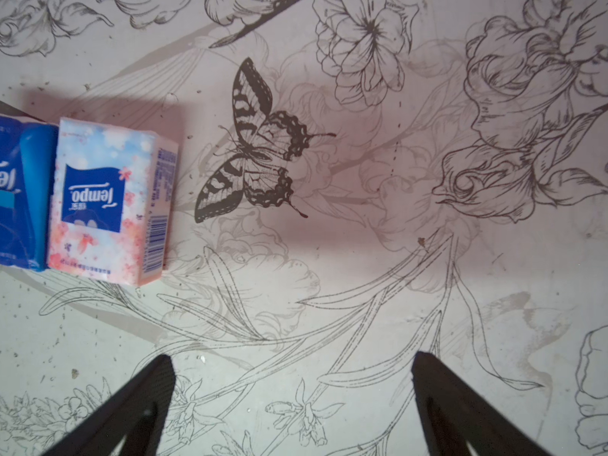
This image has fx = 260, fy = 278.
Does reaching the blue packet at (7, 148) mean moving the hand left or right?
left
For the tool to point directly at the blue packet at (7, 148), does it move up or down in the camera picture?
up
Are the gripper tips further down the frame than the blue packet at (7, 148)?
yes
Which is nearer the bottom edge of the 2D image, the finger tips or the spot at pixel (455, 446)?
the spot at pixel (455, 446)
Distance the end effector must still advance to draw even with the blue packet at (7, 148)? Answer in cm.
6.9
